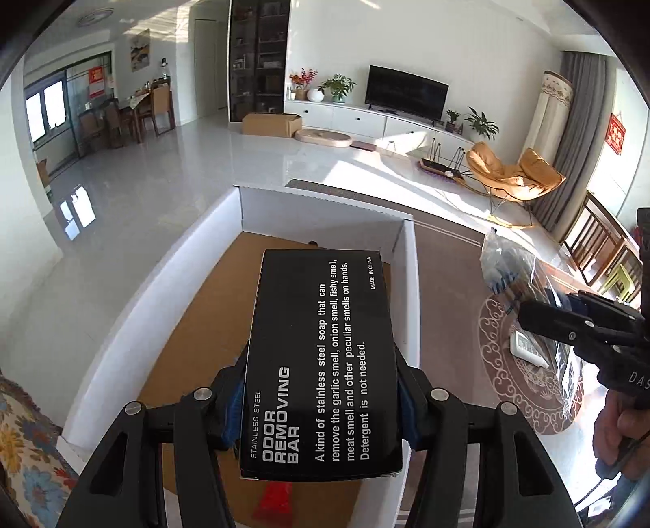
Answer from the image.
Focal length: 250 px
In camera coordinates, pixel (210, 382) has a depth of 0.27 m.
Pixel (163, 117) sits 2.85 m from the camera.
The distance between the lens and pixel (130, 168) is 2.08 m.
